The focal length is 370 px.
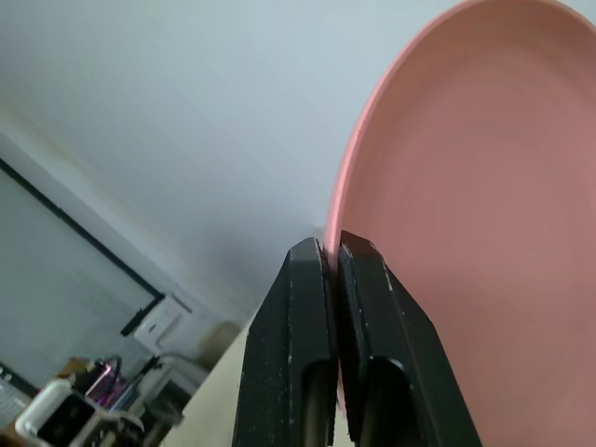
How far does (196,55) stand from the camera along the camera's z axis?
33.68 inches

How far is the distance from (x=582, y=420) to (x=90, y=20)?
118.8 cm

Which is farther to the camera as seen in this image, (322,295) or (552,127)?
(552,127)

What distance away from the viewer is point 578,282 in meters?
0.16

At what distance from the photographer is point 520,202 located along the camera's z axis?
151 millimetres

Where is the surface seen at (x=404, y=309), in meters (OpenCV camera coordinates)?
(0.020, 0.016, 0.067)

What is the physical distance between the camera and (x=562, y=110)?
0.510ft

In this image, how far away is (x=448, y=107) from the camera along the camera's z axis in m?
0.13

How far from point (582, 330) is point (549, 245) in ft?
0.12

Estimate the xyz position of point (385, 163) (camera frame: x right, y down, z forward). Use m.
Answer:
(0.030, -0.019, 0.120)

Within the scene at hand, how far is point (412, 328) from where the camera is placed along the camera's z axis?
0.07 meters

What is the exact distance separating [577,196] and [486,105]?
6.4 cm

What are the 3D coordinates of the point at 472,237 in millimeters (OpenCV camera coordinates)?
(68, 5, 138)

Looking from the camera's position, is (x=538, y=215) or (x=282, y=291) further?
(x=538, y=215)

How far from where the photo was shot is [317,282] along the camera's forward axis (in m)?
0.07

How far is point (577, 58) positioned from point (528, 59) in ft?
0.07

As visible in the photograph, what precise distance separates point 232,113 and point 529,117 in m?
0.84

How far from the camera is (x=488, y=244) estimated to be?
0.14 metres

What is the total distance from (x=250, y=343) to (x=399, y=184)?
8.2 centimetres

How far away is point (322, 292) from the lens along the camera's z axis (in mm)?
70

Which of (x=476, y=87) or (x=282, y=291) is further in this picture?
(x=476, y=87)
